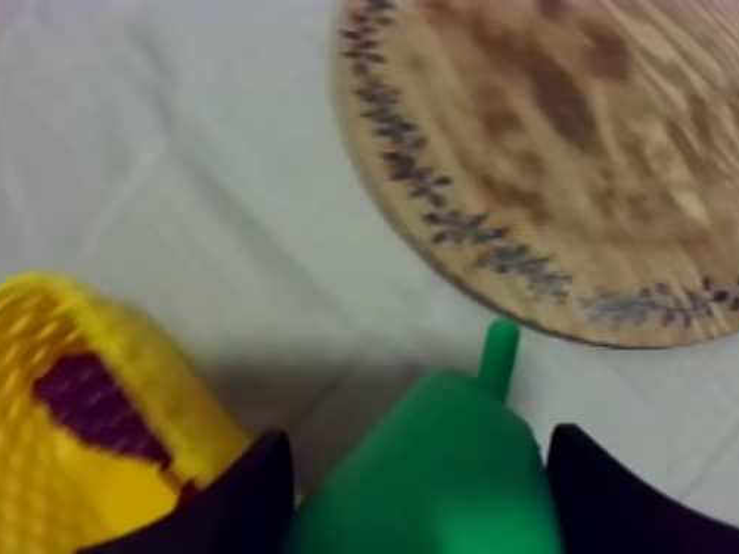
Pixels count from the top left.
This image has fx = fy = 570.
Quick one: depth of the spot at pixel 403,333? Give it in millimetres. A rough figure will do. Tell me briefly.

Roughly 305 mm from the viewpoint.

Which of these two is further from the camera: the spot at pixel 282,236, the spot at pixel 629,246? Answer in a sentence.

My answer is the spot at pixel 282,236.

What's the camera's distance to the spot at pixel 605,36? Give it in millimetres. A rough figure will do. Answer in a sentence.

It's about 274 mm away.

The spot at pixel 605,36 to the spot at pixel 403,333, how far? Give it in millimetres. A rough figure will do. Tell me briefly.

About 199 mm, straight-line.

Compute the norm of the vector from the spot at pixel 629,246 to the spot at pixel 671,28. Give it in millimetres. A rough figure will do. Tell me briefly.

About 129 mm, straight-line.

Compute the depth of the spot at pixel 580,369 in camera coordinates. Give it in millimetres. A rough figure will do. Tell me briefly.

Depth: 282 mm.

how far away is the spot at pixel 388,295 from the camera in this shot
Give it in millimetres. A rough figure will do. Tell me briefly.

Close to 307 mm.

